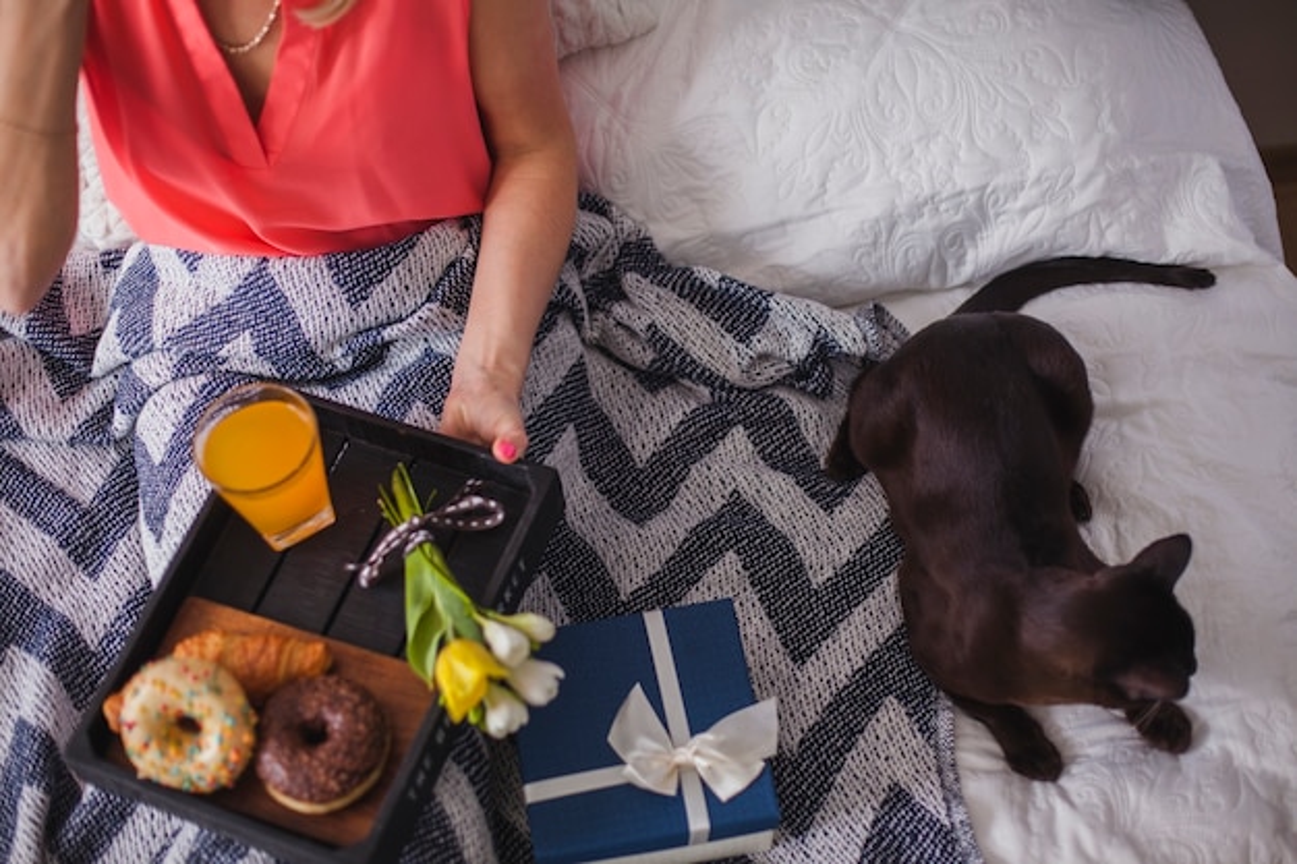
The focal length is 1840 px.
quick check: the glazed donut near (187, 724) or the white ribbon near (676, 746) closer to cam?
glazed donut

Farther one, the brown cat or the chocolate donut near (322, 744)?
brown cat

Can the hand, opened 9 centimeters, get around the white ribbon near (676, 746)?
no

